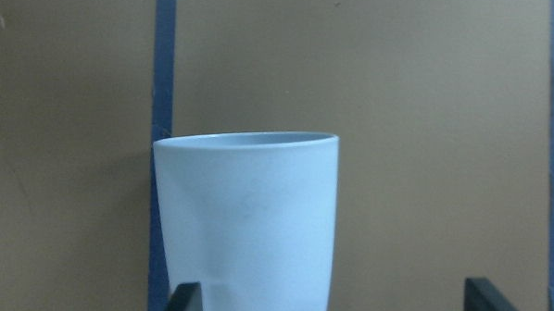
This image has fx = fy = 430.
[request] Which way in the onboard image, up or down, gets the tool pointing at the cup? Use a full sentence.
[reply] In the camera picture, the jaws need to travel toward the cup by going up.
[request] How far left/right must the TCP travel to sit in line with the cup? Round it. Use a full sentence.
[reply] Compared with the fingertips, the cup sits off to the side by 0.03 m to the left.
